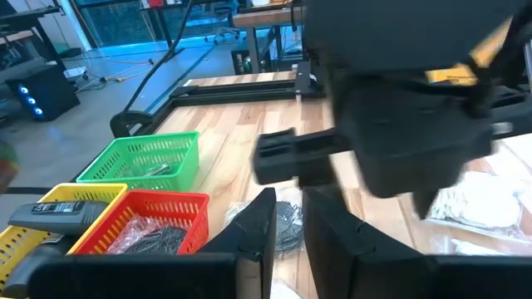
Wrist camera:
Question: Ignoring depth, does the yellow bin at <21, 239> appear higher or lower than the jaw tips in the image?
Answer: lower

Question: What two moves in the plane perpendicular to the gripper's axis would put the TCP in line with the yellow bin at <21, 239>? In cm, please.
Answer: left by 30.4 centimeters, down by 15.1 centimeters

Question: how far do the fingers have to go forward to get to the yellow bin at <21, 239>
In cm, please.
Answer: 16.5 centimeters

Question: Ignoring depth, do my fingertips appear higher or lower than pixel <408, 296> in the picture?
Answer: higher

